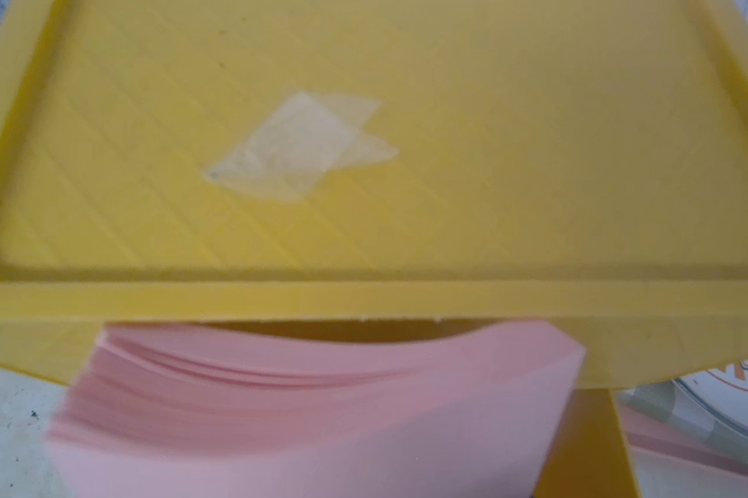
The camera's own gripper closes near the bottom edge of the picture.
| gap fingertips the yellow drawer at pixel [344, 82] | 9 cm. |
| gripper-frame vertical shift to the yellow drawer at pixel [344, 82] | 8 cm up. |
